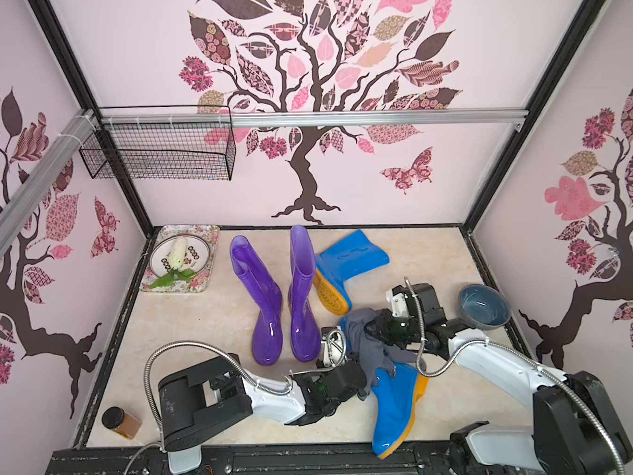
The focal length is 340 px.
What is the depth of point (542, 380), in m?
0.47
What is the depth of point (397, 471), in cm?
75.0
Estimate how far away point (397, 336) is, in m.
0.76
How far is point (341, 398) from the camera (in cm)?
65.7
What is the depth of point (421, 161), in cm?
110.5
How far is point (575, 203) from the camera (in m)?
0.81
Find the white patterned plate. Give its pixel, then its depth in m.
(198, 251), 1.149 m
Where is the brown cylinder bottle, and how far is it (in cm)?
(121, 423), 73.1 cm
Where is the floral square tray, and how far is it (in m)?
(183, 258), 1.100 m
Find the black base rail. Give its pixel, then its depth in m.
(112, 472), 0.755 m
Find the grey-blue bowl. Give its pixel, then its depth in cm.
(482, 308), 100.4 cm
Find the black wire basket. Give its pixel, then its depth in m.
(151, 153), 1.234 m
